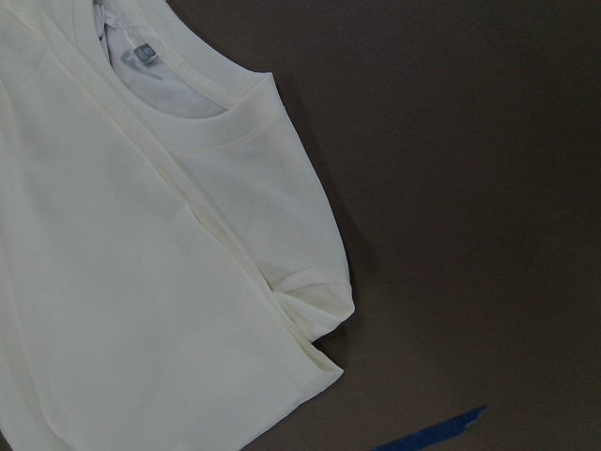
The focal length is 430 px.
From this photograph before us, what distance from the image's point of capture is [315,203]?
269 millimetres

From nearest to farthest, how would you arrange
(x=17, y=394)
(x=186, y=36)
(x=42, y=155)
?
(x=186, y=36) < (x=42, y=155) < (x=17, y=394)

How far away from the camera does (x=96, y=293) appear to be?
0.335 m

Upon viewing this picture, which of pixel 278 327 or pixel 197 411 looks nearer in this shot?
pixel 278 327

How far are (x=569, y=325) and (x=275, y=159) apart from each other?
0.621ft

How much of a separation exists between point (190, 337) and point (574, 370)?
236mm

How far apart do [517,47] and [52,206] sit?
1.113 ft

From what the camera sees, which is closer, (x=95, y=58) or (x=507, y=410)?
(x=507, y=410)

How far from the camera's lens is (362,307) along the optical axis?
26.3 cm

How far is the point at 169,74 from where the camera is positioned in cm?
29.6

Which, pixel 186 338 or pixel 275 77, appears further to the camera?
pixel 186 338

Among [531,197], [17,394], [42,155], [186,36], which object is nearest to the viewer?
[531,197]

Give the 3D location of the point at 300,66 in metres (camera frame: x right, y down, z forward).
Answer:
(-0.001, -0.097, 0.268)

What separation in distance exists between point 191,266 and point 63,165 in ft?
0.438

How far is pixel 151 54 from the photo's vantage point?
30.0cm

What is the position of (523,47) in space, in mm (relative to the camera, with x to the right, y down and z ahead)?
(116, -92, 226)

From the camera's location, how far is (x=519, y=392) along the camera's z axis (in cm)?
23.7

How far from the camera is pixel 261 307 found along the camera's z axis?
28.4cm

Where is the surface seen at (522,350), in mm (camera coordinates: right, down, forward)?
(120, 69, 235)

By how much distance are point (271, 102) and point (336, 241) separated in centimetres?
9.7

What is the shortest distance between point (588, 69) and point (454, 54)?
66 mm

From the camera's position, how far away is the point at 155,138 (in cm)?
30.4

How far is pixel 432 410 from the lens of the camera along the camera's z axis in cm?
25.3
